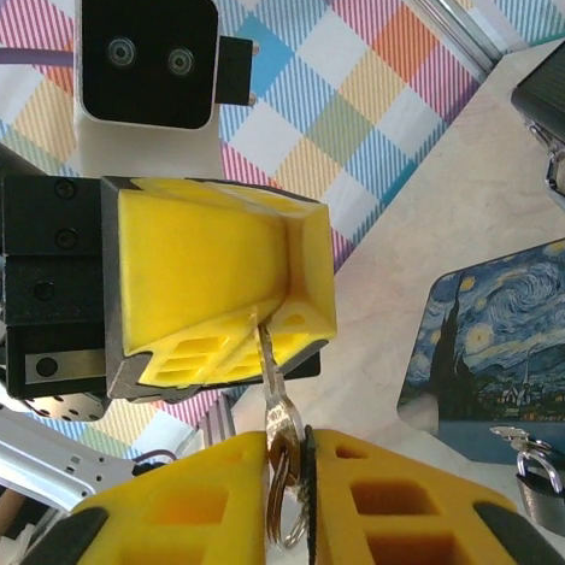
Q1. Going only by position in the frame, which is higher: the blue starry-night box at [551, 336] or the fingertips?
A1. the blue starry-night box at [551, 336]

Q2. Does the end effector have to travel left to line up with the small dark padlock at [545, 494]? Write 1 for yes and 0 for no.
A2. 0

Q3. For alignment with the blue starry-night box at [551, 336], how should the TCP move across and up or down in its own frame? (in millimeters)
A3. 154 to the right, then 78 down

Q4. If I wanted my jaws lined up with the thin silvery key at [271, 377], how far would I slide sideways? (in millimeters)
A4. 3 to the left

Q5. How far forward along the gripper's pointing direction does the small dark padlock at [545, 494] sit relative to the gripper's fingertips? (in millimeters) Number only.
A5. 119

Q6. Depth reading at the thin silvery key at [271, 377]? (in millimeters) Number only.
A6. 92

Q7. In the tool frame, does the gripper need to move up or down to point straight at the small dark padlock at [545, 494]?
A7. down

